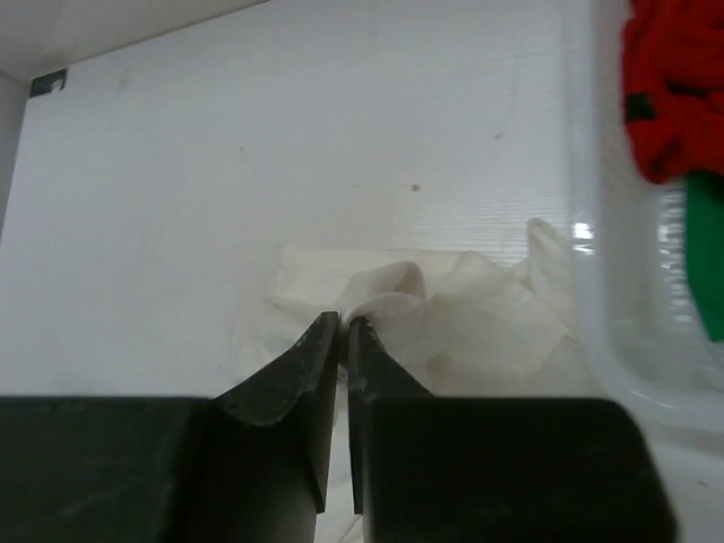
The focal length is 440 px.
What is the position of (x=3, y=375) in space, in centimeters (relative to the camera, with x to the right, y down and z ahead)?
(-52.4, 14.1, 64.0)

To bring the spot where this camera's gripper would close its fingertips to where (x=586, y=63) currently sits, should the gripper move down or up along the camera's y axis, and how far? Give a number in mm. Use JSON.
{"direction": "up", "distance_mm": 133}

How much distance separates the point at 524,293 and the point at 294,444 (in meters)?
0.26

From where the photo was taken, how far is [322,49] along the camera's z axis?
43.2cm

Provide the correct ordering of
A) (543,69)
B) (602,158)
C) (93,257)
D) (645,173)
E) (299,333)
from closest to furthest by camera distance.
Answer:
1. (602,158)
2. (645,173)
3. (543,69)
4. (299,333)
5. (93,257)

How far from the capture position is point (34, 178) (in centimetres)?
67.3

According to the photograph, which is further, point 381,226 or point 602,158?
point 381,226

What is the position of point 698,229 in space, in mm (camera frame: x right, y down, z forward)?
(199, -29, 259)

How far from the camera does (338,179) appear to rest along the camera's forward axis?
40.0cm

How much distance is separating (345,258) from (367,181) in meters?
0.07

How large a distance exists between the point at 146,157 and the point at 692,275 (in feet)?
1.84

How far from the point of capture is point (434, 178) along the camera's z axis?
0.35 metres

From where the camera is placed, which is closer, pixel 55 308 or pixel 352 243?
pixel 352 243

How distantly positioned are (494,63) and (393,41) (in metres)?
0.10

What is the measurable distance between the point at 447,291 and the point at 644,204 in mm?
139

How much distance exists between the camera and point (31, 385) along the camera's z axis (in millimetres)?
601

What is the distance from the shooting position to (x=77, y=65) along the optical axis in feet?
2.14

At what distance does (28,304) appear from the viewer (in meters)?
0.63

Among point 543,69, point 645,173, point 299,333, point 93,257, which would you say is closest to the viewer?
point 645,173

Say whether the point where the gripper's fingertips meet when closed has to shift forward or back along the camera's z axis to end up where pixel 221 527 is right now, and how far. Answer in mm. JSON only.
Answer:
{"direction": "back", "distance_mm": 101}

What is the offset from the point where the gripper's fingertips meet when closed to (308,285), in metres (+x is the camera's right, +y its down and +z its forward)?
(-0.042, -0.010, 0.249)

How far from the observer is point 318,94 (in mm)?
426

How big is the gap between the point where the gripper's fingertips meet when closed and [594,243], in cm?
17.4

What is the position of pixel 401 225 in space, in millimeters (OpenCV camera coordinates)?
(32, -43, 362)

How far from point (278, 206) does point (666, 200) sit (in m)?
0.31

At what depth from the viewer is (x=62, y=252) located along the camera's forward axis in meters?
0.61

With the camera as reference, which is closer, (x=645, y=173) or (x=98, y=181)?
(x=645, y=173)
